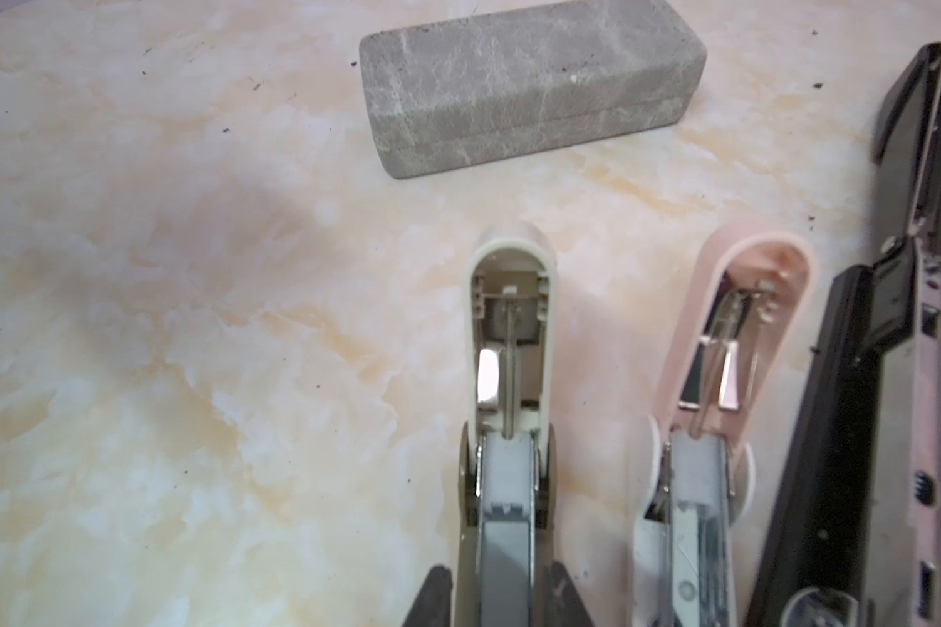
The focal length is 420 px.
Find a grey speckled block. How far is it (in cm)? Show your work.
Pixel: (494, 86)
Endpoints: (368, 109), (705, 47)
Size in pixels = √((705 − 368)² + (109 − 47)²) = 343 px
True size ≈ 15.7 cm
Depth = focal length × true size ÷ size in pixels = 420 × 15.7 ÷ 343 = 19.2 cm
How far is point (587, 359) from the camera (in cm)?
15.8
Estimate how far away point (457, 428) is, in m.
0.15
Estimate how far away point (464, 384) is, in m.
0.15
